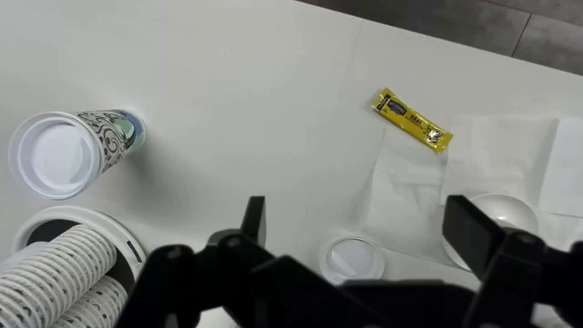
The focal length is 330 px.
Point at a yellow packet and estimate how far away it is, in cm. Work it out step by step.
Location: (412, 120)
Edges: (377, 97), (446, 146)
Apparent size = √((446 - 377)² + (146 - 97)²) = 85 px
Real size ≈ 10.9 cm
Distance = focal length · real size / apparent size = 330 · 10.9 / 85 = 42.3 cm
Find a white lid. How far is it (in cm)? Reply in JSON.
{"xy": [352, 260], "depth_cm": 49.8}
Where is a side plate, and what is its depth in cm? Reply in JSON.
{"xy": [512, 206], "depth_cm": 42.7}
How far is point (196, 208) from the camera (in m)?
0.513
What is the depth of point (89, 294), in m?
0.503
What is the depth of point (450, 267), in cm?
48.0
